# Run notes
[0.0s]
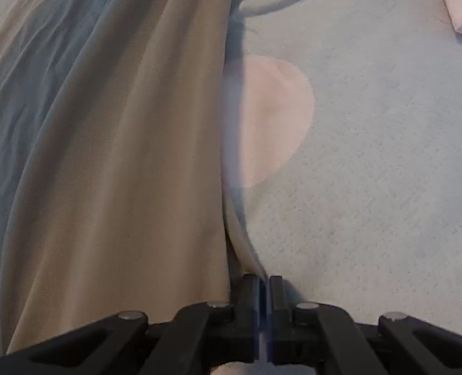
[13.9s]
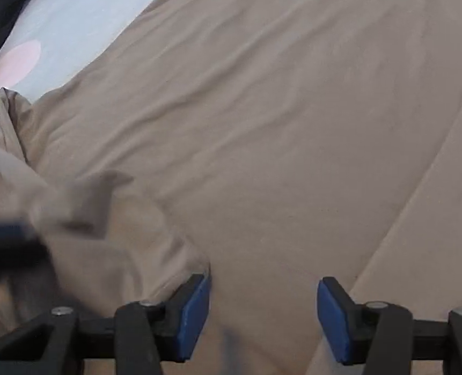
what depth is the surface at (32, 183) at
22.4 cm.

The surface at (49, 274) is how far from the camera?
19.4 cm.

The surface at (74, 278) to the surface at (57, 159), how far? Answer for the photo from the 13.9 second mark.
11.9 cm.

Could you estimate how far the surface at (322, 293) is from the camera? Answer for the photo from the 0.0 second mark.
15.1 cm.

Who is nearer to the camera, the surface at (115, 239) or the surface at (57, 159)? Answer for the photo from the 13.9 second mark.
The surface at (115, 239).

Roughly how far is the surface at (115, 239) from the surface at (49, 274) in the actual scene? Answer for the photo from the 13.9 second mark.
4.5 cm.

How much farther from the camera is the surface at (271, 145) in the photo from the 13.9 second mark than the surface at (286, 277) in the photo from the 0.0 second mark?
9.0 cm.

